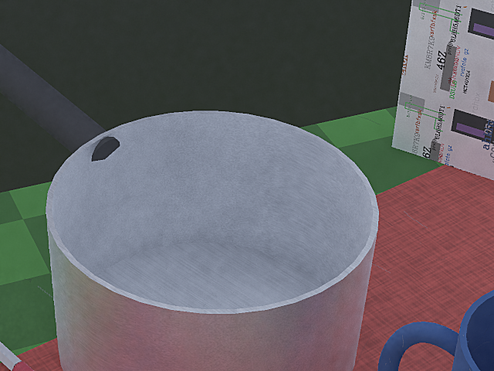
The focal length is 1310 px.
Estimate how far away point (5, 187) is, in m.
1.24
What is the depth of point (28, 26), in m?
1.15
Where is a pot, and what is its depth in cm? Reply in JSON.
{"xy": [201, 239], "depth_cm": 78.5}
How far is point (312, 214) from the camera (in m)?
0.74
